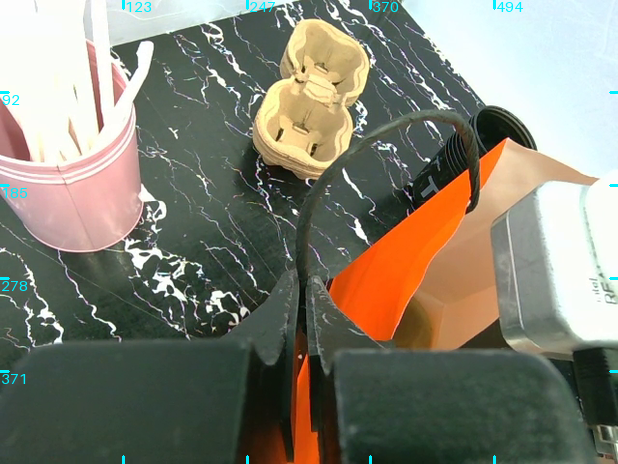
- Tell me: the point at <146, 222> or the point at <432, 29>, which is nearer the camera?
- The point at <146, 222>
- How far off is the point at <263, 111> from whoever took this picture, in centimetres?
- Approximately 39.6 cm
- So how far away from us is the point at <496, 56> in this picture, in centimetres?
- Approximately 66.0 cm
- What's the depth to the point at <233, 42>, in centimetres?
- Approximately 50.7 cm
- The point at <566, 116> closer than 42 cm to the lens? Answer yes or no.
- No
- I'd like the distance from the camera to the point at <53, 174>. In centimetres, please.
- Approximately 22.8 cm
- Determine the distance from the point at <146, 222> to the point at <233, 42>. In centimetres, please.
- Approximately 28.6 cm
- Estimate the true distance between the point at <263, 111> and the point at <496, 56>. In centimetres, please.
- Approximately 49.8 cm
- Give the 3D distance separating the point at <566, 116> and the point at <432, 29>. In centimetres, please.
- Approximately 28.2 cm
